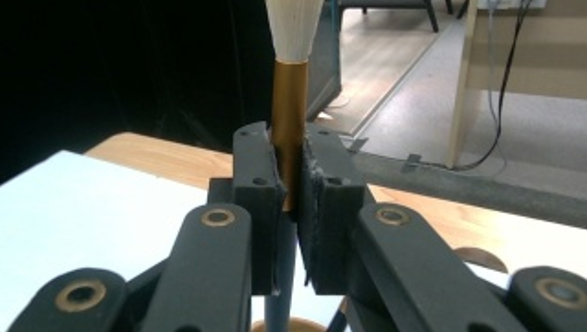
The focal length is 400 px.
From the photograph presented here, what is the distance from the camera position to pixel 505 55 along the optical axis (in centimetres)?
129.5

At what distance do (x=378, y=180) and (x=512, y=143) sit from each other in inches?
23.80

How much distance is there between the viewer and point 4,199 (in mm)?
464

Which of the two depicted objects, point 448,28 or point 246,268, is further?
point 448,28

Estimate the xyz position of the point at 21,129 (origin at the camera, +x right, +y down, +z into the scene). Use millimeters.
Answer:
(-800, -108, 1102)

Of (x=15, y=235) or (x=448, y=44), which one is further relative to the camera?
(x=448, y=44)

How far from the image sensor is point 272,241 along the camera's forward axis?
0.279 feet

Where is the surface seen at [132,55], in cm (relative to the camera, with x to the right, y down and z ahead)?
(-57.6, -39.5, 138.8)

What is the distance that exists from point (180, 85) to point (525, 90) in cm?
118.7

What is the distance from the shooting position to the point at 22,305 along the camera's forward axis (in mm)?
324

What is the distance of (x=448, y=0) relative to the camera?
332.0 cm

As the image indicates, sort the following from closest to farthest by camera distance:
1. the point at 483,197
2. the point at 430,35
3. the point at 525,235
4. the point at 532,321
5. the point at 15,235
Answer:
the point at 532,321 → the point at 525,235 → the point at 15,235 → the point at 483,197 → the point at 430,35

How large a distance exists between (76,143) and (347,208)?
4.626 ft

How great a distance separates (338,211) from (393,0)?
3252 mm

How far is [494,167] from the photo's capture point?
1.597m

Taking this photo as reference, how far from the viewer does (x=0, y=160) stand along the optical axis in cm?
106.0

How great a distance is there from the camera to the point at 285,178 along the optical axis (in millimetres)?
105

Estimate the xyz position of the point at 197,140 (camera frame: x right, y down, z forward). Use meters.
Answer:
(-0.406, -0.107, 1.649)

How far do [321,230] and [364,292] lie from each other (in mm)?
15

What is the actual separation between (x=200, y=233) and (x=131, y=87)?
150.6cm

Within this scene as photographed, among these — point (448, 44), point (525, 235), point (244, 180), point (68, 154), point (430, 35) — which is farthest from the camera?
point (430, 35)

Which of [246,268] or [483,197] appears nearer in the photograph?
[246,268]

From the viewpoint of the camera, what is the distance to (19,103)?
3.569 feet
